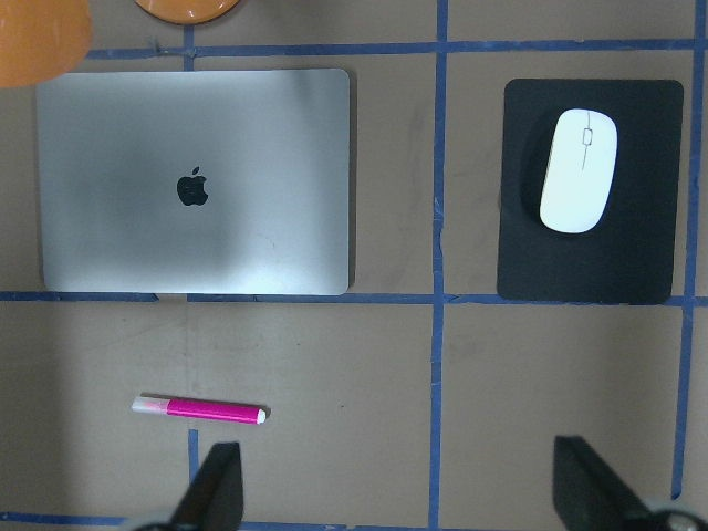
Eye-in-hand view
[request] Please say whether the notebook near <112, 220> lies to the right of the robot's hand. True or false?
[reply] false
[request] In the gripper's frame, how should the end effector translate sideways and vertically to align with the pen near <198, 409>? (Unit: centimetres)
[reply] left by 17.2 centimetres and down by 11.9 centimetres
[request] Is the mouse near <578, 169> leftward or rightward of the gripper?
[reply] right
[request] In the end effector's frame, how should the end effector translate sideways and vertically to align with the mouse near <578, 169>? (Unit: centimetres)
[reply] right by 18.6 centimetres and up by 11.6 centimetres
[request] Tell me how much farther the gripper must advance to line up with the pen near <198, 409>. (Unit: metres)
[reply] around 0.344 metres
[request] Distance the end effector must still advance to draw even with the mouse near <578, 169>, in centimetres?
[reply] around 30.9 centimetres
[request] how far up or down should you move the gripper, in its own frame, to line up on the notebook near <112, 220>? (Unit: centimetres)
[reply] up by 7.0 centimetres
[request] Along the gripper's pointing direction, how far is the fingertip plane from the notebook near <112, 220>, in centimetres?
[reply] around 35.1 centimetres
